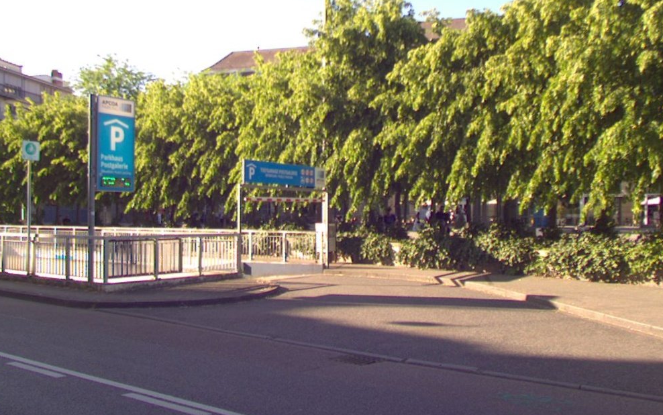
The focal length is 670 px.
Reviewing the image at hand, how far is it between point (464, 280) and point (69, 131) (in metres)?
23.3

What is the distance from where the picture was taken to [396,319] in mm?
10730

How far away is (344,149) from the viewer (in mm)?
18495

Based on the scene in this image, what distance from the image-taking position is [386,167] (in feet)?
60.5

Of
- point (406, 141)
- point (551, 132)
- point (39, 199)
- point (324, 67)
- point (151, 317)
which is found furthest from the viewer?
point (39, 199)

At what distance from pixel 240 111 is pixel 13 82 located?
61.8 meters

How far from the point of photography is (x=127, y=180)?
14.4 meters

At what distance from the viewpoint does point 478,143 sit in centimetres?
1679

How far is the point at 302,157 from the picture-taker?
21.4 metres

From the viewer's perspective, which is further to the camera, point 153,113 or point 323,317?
point 153,113

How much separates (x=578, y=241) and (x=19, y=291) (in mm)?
12326

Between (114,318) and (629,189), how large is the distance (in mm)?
10660

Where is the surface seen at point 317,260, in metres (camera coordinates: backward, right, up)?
(-19.77, -0.44, -1.52)

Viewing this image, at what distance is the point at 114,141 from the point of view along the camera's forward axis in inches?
554

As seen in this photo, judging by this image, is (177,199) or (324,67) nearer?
(324,67)

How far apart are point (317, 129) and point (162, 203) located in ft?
38.5

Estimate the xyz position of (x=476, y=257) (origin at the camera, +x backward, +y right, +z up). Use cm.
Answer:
(-1733, 358, -123)

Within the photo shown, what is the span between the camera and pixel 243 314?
36.1 ft

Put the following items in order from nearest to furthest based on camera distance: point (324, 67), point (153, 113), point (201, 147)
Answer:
point (324, 67) < point (201, 147) < point (153, 113)

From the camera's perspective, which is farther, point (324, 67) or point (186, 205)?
point (186, 205)

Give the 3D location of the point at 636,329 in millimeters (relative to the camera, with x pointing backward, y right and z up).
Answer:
(-9867, 4219, -1654)

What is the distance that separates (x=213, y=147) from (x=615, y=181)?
16.4m

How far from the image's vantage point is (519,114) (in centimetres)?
1615
